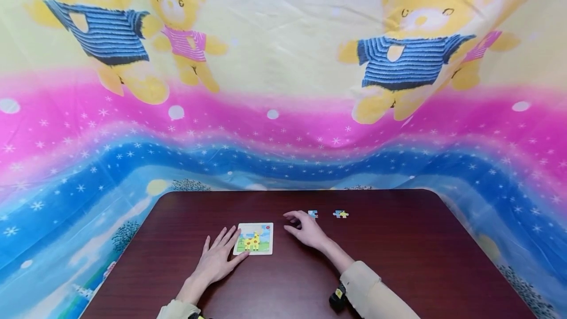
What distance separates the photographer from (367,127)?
50.6 centimetres

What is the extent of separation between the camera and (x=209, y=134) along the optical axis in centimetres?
59.7

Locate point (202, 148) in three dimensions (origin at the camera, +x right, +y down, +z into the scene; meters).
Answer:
(-0.227, -0.037, 0.608)

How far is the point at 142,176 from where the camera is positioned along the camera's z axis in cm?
66.6

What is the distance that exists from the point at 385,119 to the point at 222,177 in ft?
1.709

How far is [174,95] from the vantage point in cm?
50.5

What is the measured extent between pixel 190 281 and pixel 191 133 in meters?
0.396

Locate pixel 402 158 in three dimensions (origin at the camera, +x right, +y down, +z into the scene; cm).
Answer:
(39.3, -0.2, 67.2)

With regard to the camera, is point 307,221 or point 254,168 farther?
point 254,168

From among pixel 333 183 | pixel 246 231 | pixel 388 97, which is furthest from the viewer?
pixel 333 183

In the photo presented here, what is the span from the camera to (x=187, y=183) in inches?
29.66

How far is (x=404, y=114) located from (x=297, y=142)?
0.255m

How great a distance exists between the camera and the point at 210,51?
40.6cm

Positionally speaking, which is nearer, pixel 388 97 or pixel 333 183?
pixel 388 97

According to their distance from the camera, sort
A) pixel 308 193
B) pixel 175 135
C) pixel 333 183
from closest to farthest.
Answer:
pixel 175 135 < pixel 333 183 < pixel 308 193

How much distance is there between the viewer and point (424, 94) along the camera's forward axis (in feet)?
1.502

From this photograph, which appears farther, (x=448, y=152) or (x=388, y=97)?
(x=448, y=152)

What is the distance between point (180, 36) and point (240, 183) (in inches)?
19.36

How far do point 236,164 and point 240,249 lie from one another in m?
0.282

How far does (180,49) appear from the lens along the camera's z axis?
0.437 m

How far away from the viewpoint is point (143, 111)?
50.7 cm

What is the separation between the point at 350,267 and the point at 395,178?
422 millimetres

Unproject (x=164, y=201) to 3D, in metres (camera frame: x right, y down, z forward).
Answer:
(-0.422, 0.169, 0.757)
